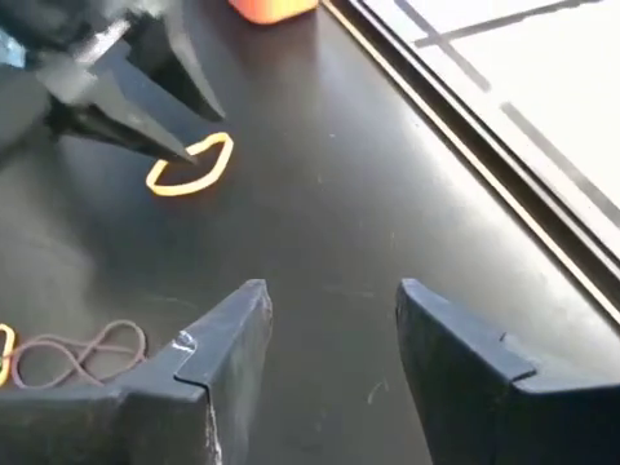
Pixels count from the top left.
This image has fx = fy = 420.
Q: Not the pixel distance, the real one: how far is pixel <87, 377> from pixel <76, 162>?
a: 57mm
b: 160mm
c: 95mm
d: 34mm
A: b
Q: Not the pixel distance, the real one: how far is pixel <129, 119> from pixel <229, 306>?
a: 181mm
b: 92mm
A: a
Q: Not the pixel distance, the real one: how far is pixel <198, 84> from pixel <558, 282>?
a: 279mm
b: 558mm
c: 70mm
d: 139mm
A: a
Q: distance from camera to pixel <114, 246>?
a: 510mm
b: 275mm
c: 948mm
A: b
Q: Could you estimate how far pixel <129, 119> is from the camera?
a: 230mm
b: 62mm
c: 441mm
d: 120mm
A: a
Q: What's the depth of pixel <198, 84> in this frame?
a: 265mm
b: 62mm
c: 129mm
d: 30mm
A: a
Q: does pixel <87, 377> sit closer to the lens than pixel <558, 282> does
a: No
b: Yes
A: b
